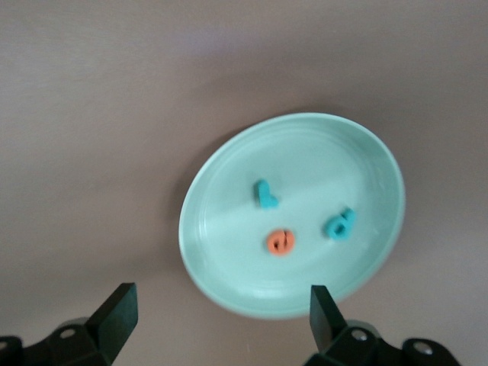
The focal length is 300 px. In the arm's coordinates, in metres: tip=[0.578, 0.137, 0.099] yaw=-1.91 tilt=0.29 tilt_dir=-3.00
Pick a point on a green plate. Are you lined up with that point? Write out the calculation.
Green plate: at (229, 221)
Going straight down, the gripper lands at: (216, 211)
Gap right in the picture ~ 0.011 m
Gap up in the picture ~ -0.012 m
Picture right, in the arm's axes = (cos(yaw), sin(yaw)) = (cos(-1.91), sin(-1.91)) = (-0.333, -0.943)
Picture up, in the arm's axes = (-sin(yaw), cos(yaw)) = (0.943, -0.333)
Move = gap right * picture right + gap up * picture up = 0.011 * (-0.333, -0.943) + (-0.012) * (0.943, -0.333) = (-0.015, -0.006) m
Goal = tip + move = (0.578, 0.137) + (-0.015, -0.006) = (0.563, 0.131) m
Length of the move = sqrt((-0.015)**2 + (-0.006)**2) = 0.016 m
Lined up (within 0.02 m)? 0.016 < 0.02, so yes
